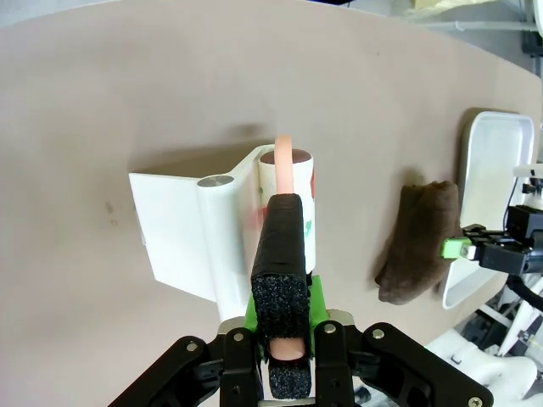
Less than 80 cm between the lens and pixel (425,110)?

Yes

For the log: distance between pixel (425,110) and pixel (524,113)?

Looks like 38.7 cm.

Please report the distance between the lens and pixel (511,265).

Depth: 28.5 cm.

What's the distance between pixel (511,265) and pixel (327,164)?

About 25.2 cm apart.

What's nearer the camera in this picture, pixel (327,164) or pixel (524,113)?

Looks like pixel (327,164).

